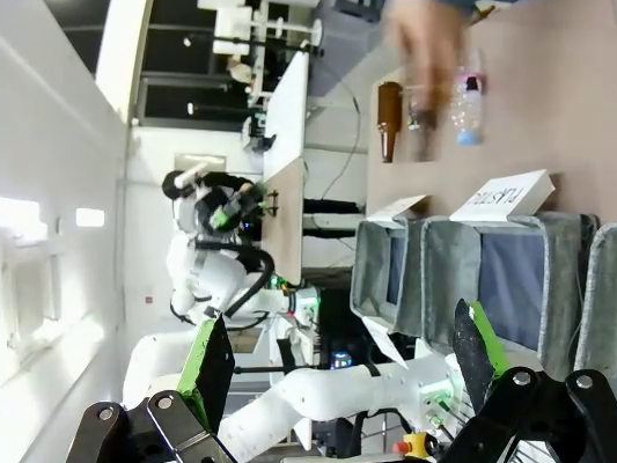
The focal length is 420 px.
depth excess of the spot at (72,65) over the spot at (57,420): 1.5 feet
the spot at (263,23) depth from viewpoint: 17.2 feet
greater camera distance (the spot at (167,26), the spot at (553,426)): the spot at (167,26)
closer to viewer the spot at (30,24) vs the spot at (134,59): the spot at (30,24)
